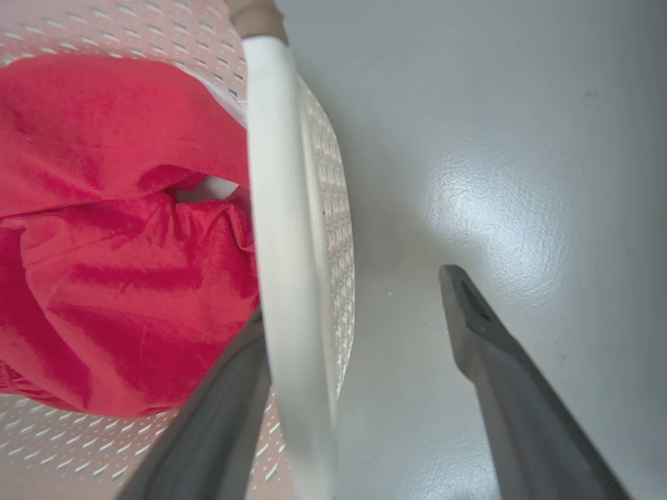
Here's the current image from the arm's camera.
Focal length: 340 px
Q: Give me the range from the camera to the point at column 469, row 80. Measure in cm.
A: 18.2cm
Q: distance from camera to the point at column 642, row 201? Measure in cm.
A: 17.4cm
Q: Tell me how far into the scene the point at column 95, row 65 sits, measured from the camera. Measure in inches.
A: 5.4in
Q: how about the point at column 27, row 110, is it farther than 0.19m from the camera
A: No
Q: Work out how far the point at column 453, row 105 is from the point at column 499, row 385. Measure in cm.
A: 16.4cm
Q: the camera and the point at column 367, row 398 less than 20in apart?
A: Yes
